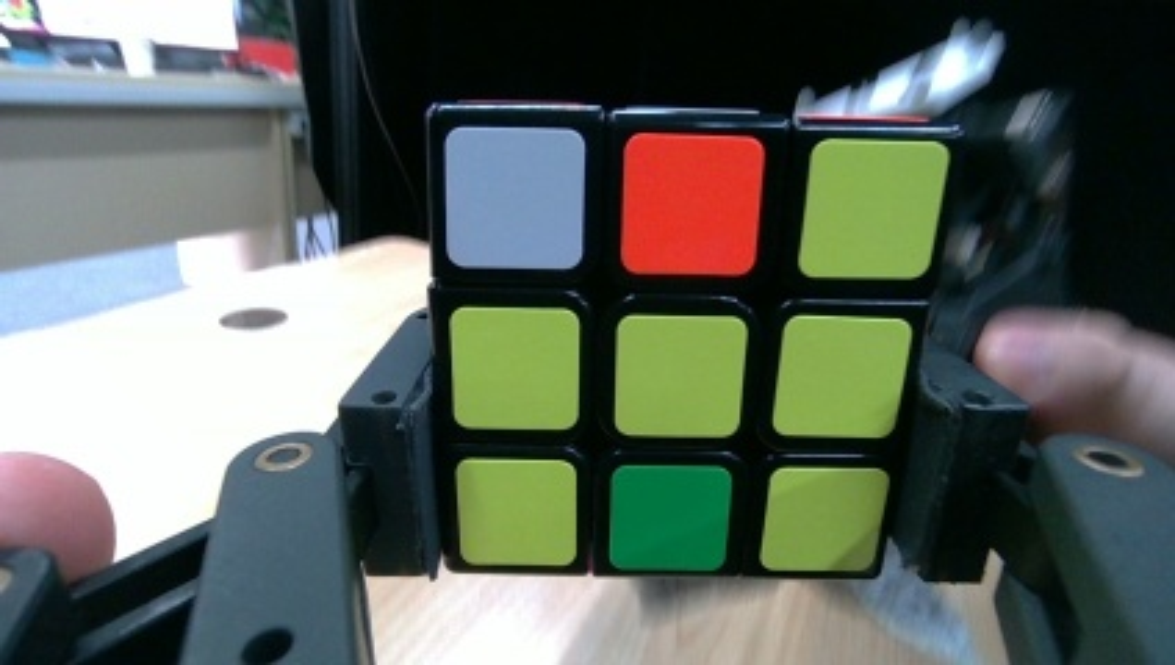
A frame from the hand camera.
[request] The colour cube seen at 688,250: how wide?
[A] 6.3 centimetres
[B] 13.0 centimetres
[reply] [A]
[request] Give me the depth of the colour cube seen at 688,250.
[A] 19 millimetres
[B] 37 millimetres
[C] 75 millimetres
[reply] [C]
